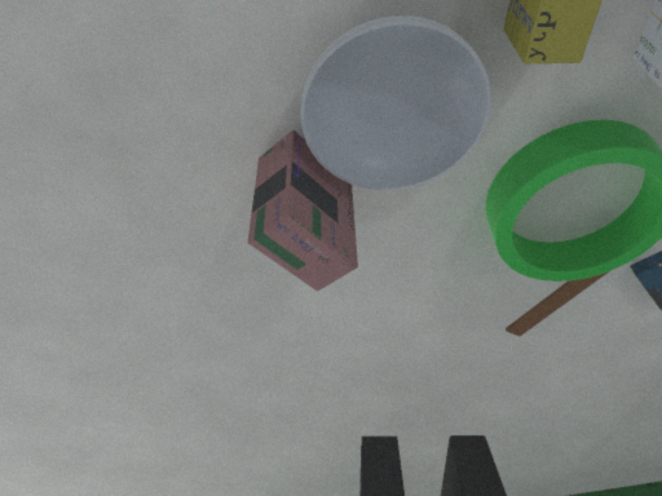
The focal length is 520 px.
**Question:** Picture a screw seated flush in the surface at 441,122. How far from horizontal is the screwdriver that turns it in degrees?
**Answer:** 58 degrees

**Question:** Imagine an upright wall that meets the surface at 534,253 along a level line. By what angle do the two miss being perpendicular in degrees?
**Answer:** 90 degrees

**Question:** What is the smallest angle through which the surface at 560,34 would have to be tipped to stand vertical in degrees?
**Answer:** 90 degrees

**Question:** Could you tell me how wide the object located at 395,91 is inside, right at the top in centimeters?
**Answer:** 8 cm

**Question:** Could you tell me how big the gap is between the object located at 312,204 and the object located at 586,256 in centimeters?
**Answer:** 8 cm

